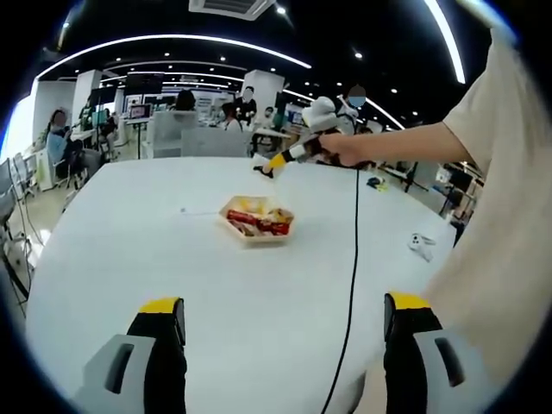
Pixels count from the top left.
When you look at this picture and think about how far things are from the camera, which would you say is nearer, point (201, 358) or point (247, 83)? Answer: point (201, 358)
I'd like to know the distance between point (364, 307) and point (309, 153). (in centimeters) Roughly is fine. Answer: roughly 35 centimeters
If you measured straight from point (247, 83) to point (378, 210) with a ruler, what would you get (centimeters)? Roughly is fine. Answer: roughly 559 centimeters
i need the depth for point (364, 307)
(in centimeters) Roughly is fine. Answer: roughly 33 centimeters
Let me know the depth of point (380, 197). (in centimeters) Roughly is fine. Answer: roughly 111 centimeters
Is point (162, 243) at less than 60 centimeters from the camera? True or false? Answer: true
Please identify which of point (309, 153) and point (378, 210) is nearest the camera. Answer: point (309, 153)
